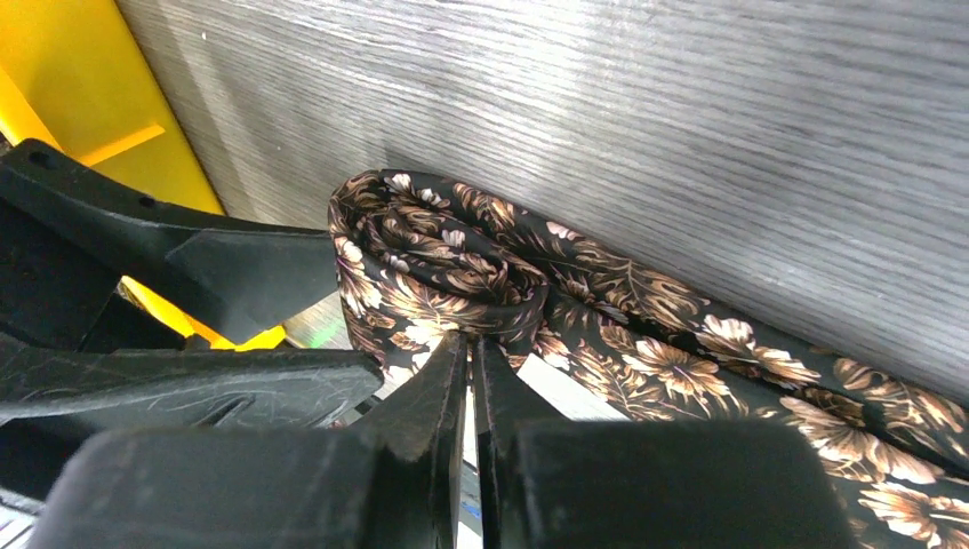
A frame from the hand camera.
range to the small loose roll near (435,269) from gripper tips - 3.0cm.
